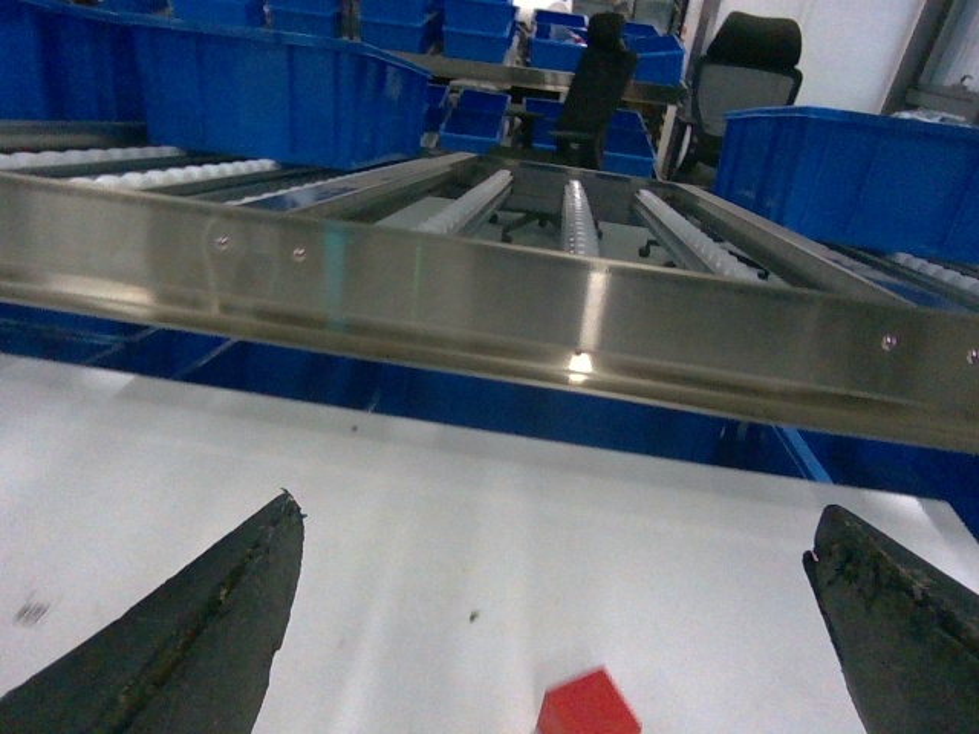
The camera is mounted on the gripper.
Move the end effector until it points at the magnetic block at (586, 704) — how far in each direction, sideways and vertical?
Right 30 millimetres and down 215 millimetres.
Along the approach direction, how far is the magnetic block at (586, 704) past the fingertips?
103 millimetres.
